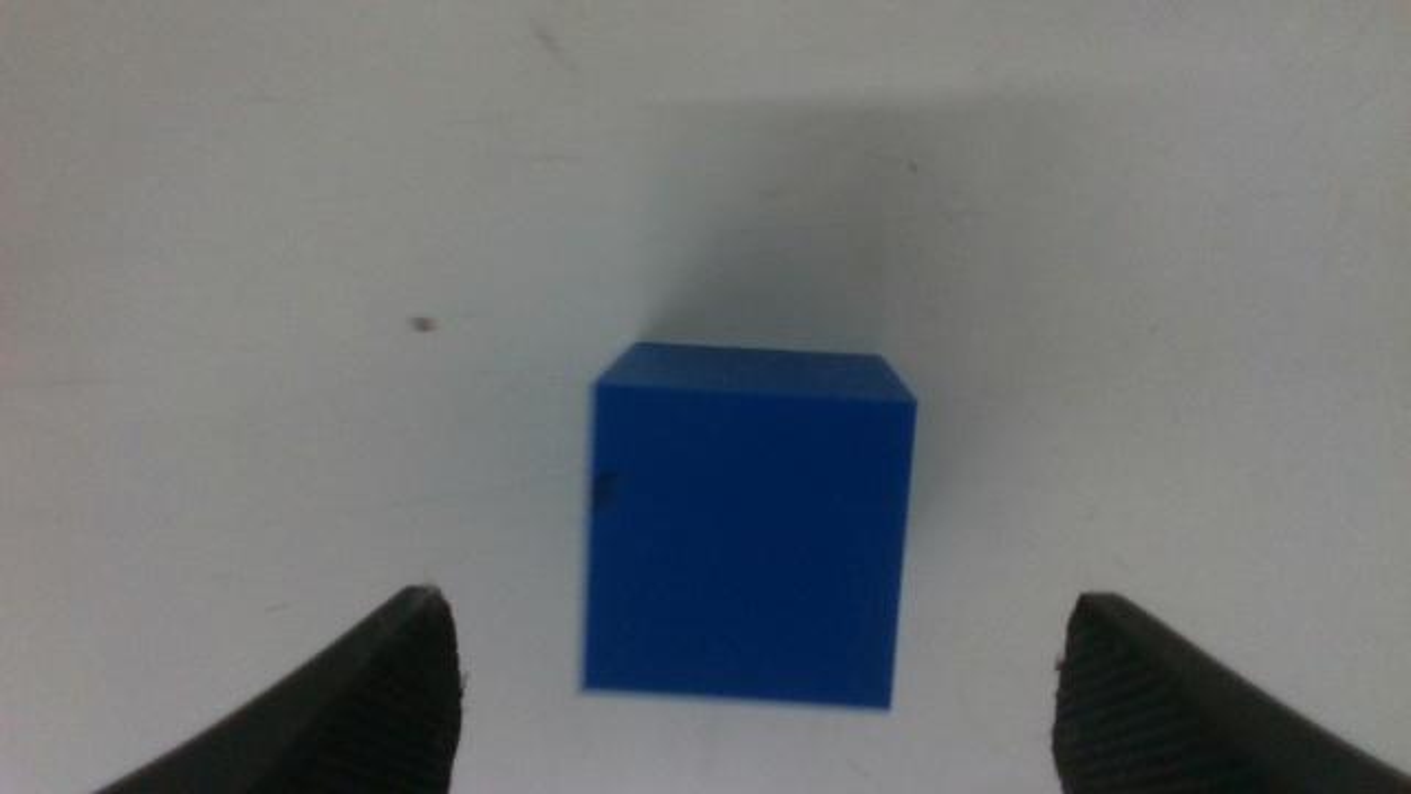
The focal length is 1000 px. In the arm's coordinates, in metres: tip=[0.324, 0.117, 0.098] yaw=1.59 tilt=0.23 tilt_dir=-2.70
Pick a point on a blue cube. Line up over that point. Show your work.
Blue cube: at (750, 519)
Spot straight below the gripper: (771, 568)
Error right in the image ≈ -0.004 m
Error up in the image ≈ 0.008 m
Image right, in the arm's axes = (cos(yaw), sin(yaw)) = (cos(1.59), sin(1.59)) = (-0.019, 1.000)
Image up, in the arm's axes = (-sin(yaw), cos(yaw)) = (-1.000, -0.019)
Move = error right · image right + error up · image up = -0.004 · (-0.019, 1.000) + 0.008 · (-1.000, -0.019) = (-0.008, -0.004) m
Goal = tip + move = (0.324, 0.117) + (-0.008, -0.004) = (0.316, 0.113) m
Distance to move = √((-0.008)² + (-0.004)²) = 0.009 m
Already lined up (within 0.02 m)? 0.009 < 0.02, so yes
